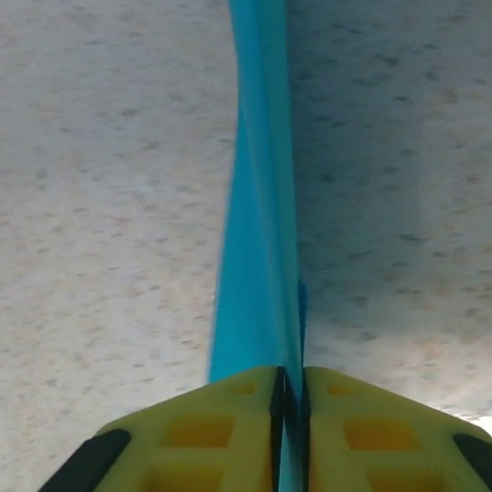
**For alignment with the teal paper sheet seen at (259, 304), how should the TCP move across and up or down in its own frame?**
Left 1.2 centimeters, down 2.3 centimeters

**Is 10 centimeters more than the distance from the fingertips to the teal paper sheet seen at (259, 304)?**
Yep

